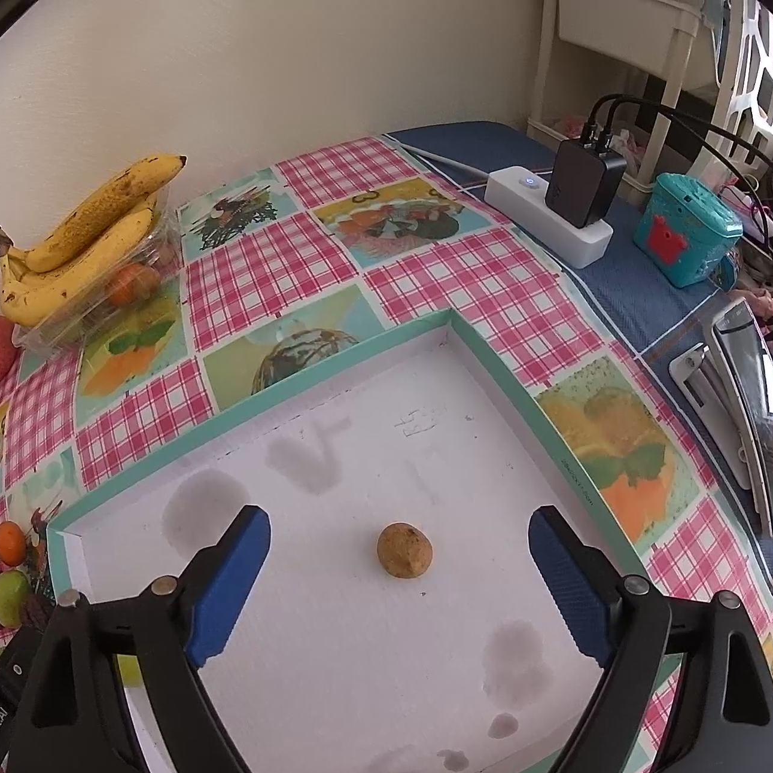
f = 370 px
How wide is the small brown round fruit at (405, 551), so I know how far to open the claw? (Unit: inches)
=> 1.0 in.
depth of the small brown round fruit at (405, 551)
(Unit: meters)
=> 0.143 m.
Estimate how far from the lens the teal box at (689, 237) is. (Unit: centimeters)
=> 19.8 cm.
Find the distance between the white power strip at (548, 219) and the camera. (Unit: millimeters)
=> 234 mm.
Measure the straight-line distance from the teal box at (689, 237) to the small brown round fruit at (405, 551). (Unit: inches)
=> 12.1 in.
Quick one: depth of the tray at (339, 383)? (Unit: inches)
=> 7.5 in.
